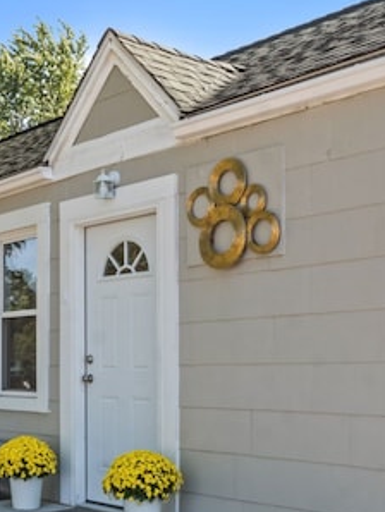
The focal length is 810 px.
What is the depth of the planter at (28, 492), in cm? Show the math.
Edge pixels: (9, 493), (42, 493)
Actual size: about 25.1 cm
Apparent size = 42 - 9 = 33 px
Depth = focal length * actual size / apparent size = 810 * 25.1 / 33 = 616.1 cm
